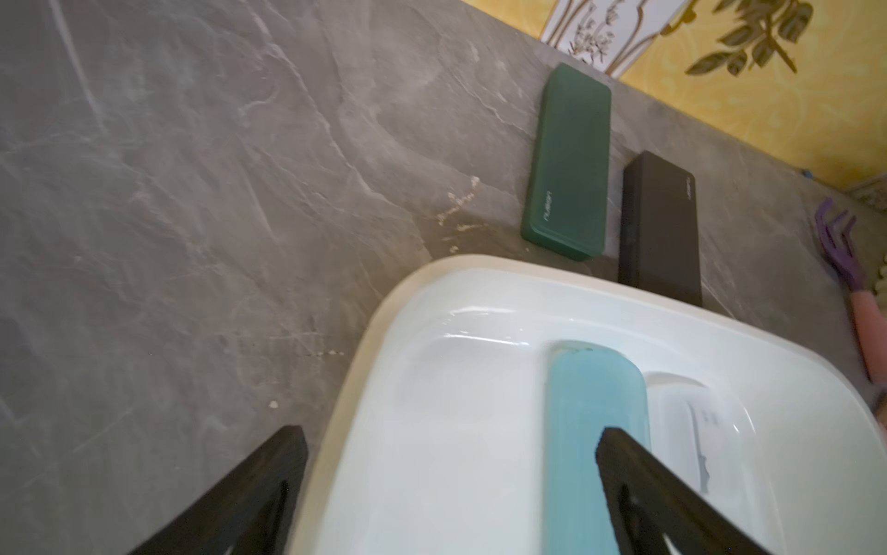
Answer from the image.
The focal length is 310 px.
From the lens, the dark green case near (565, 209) is about 26.8cm away.
The side-to-side move that centers the gripper on the dark green case is 10.3cm to the right.
